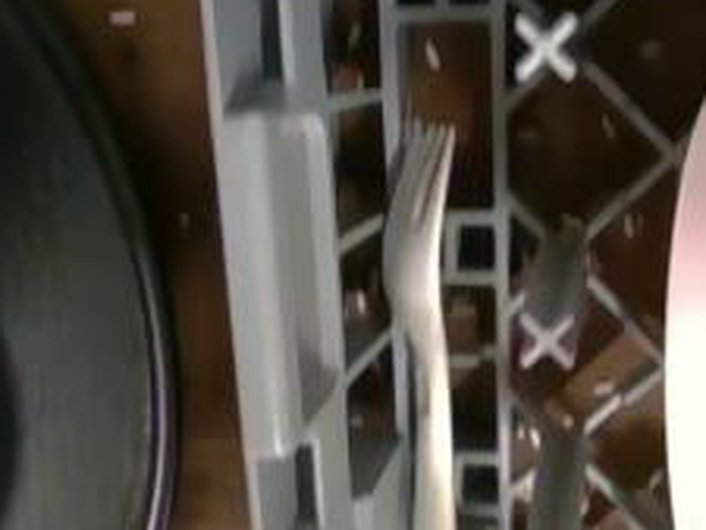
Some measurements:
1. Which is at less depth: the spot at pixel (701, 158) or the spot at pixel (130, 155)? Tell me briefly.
The spot at pixel (701, 158) is closer to the camera.
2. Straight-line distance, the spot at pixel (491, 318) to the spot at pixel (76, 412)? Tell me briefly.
Roughly 0.133 meters in a straight line.
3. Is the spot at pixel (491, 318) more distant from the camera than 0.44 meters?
No.
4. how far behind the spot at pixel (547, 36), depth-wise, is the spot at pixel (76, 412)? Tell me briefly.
Around 0.071 meters, I think.
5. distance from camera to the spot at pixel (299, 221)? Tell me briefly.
It's about 0.205 meters away.
